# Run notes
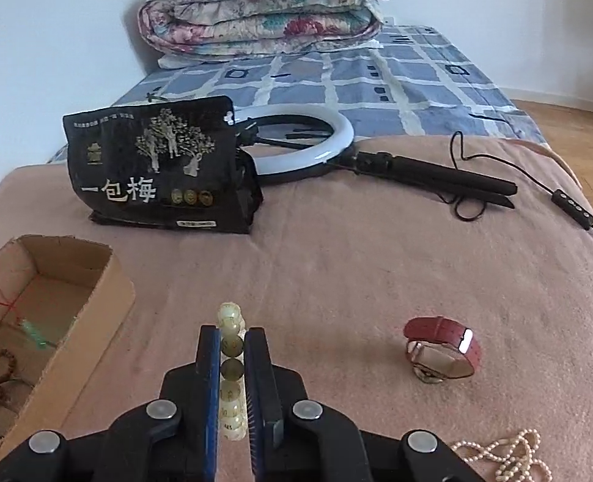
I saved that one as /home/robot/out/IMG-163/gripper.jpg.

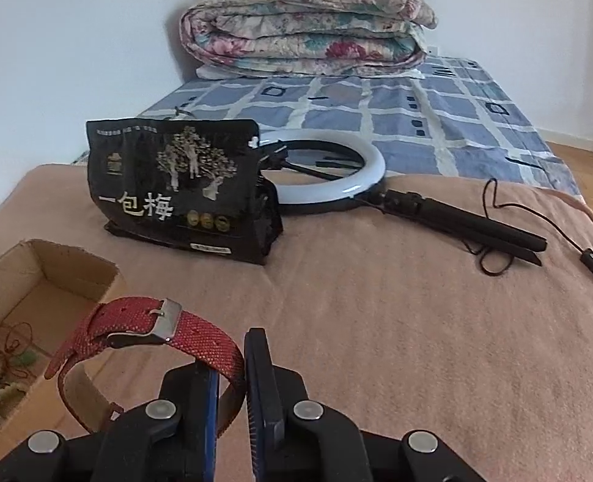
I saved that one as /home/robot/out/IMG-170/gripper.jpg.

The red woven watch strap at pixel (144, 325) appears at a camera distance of 9.3 cm.
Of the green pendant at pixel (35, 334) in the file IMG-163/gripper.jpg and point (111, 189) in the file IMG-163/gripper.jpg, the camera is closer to the green pendant at pixel (35, 334) in the file IMG-163/gripper.jpg.
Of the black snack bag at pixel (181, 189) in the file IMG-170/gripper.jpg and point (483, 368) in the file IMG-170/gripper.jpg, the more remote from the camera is the black snack bag at pixel (181, 189) in the file IMG-170/gripper.jpg.
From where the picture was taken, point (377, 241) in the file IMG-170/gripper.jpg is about 42.2 cm away.
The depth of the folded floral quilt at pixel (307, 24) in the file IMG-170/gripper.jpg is 94.3 cm.
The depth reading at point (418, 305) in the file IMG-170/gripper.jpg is 34.6 cm.
